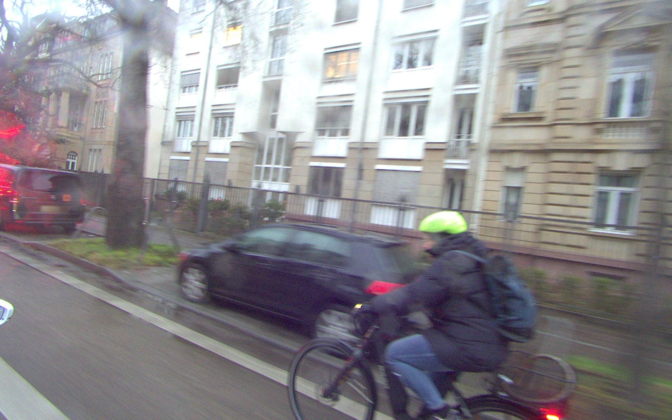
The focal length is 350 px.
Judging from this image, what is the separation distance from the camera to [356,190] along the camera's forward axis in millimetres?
16147

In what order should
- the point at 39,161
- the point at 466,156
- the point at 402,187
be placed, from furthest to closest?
1. the point at 39,161
2. the point at 402,187
3. the point at 466,156

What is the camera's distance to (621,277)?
11.1m

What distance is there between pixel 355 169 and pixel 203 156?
36.6 ft

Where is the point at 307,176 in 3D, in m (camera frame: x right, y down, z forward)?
(-1.55, -2.11, 17.83)

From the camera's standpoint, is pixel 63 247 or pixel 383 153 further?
pixel 383 153

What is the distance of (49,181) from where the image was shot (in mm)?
10124

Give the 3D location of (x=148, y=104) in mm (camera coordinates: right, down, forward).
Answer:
(-4383, -2555, 8008)

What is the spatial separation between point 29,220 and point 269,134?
12.5 m

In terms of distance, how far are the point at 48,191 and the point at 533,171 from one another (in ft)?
51.8

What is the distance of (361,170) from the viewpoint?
16.2 metres

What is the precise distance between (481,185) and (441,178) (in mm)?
1563

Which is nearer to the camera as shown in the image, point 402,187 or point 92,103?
point 402,187

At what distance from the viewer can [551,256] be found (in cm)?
1194

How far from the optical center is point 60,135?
1152 inches

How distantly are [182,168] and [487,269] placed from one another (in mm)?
24545

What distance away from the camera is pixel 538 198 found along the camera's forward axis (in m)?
12.5

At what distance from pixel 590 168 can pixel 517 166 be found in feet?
7.26

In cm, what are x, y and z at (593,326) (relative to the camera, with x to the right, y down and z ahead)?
(492, 198, 665)

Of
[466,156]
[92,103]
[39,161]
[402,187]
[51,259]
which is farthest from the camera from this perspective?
[92,103]

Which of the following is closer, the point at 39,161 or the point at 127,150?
the point at 127,150

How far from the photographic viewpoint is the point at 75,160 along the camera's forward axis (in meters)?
34.0

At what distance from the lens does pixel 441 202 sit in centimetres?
1437
